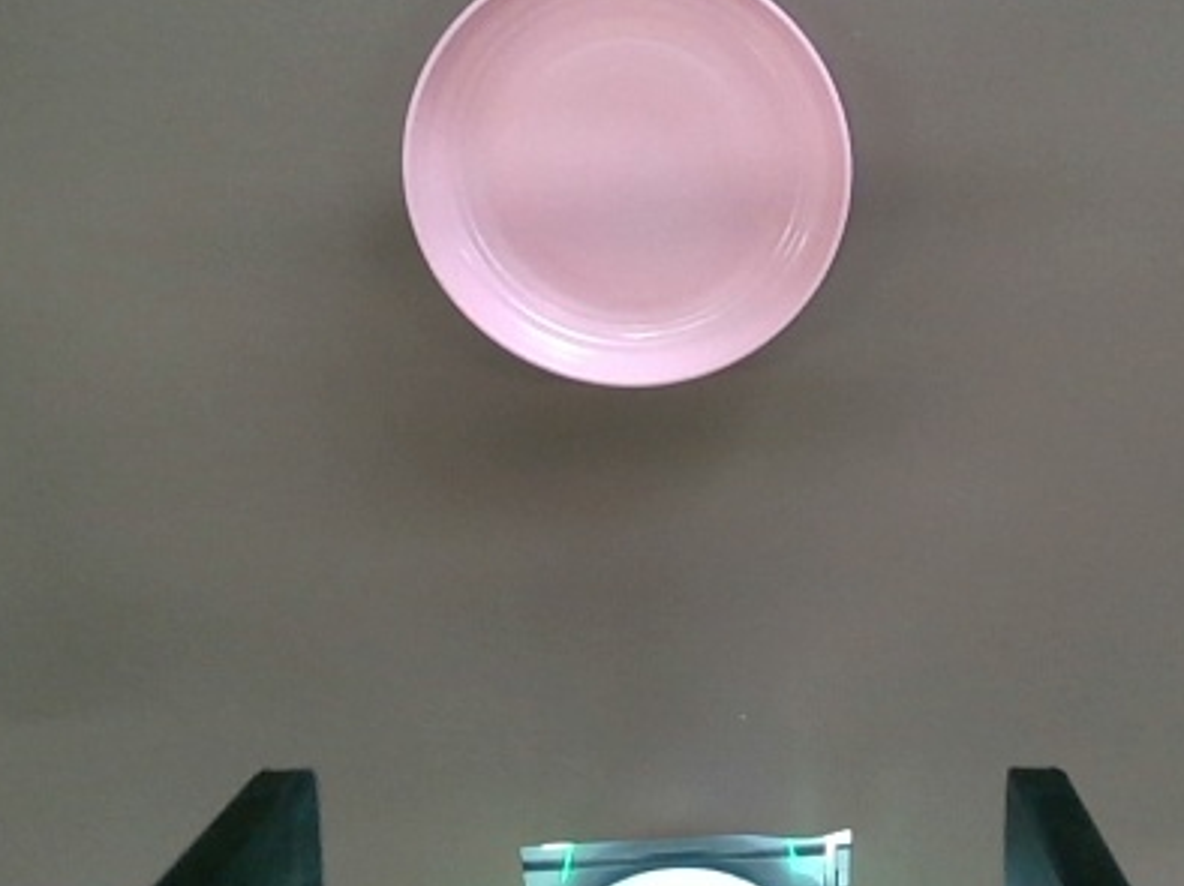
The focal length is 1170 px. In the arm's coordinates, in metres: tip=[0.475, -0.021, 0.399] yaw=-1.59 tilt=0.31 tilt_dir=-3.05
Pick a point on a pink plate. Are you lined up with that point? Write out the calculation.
Pink plate: pixel (626, 145)
Going straight down, the gripper lands at: (683, 157)
Gap right in the image ≈ -0.025 m
Gap up in the image ≈ 0.006 m
Image right, in the arm's axes = (cos(yaw), sin(yaw)) = (cos(-1.59), sin(-1.59)) = (-0.019, -1.000)
Image up, in the arm's axes = (-sin(yaw), cos(yaw)) = (1.000, -0.019)
Move = gap right · image right + gap up · image up = -0.025 · (-0.019, -1.000) + 0.006 · (1.000, -0.019) = (0.006, 0.025) m
New position = tip + move = (0.475, -0.021) + (0.006, 0.025) = (0.481, 0.004) m
Distance to move = √(0.006² + 0.025²) = 0.026 m
Lined up (within 0.02 m)? 0.026 ≥ 0.02, so no
